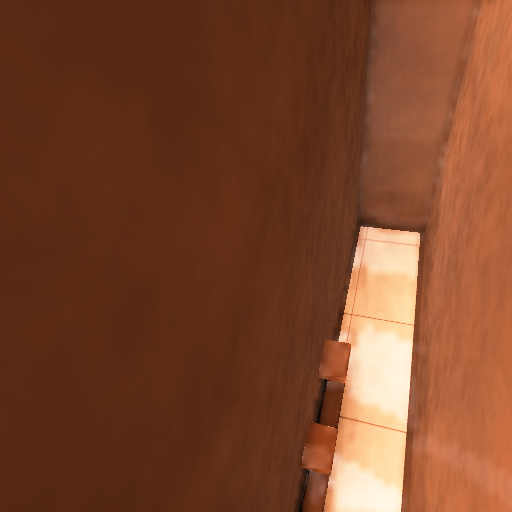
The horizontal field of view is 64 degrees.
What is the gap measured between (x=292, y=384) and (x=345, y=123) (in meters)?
0.655

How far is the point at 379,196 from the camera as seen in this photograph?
1.760 meters

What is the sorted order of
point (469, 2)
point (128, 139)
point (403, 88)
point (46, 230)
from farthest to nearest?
point (403, 88), point (469, 2), point (128, 139), point (46, 230)

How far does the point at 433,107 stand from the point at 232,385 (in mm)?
1318

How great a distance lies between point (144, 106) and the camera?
22.4 centimetres

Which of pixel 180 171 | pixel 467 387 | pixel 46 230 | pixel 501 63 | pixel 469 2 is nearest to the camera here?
pixel 46 230

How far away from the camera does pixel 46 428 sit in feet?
0.610

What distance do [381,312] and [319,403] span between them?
446 millimetres

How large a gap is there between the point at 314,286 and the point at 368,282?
33.44 inches

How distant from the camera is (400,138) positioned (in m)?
1.525

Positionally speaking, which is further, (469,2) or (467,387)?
(469,2)

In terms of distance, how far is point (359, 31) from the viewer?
1.068 m

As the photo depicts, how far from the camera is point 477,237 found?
78.1 centimetres

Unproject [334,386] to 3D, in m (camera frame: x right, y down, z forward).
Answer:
(0.262, 0.435, 1.371)

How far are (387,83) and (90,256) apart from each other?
142.1 cm

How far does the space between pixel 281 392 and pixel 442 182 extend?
42.58 inches

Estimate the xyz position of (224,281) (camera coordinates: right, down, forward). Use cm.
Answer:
(-2.9, 2.3, 37.5)

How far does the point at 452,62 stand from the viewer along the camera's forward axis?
127.8 cm

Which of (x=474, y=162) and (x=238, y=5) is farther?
(x=474, y=162)

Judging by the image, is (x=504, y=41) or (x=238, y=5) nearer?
(x=238, y=5)

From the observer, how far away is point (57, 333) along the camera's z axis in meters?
0.184

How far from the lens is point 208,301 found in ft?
1.134

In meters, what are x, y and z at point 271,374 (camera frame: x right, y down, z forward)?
(0.023, 0.177, 0.614)
